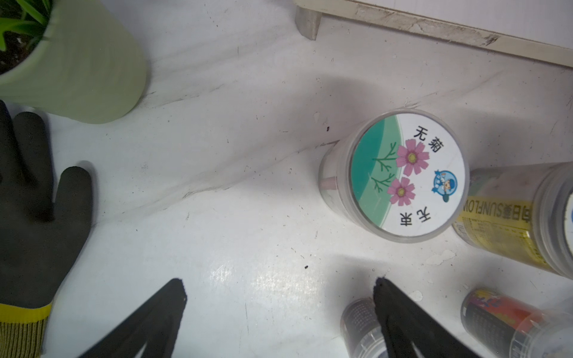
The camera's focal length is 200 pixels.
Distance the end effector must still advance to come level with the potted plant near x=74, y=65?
93mm forward.

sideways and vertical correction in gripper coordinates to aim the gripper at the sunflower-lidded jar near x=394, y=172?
The gripper should go 73mm right and 32mm up.

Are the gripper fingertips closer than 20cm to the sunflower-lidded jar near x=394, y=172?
yes

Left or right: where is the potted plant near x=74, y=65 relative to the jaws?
Left, I think.

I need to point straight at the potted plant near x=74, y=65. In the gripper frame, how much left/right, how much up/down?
You'd move 142mm left and 90mm up.

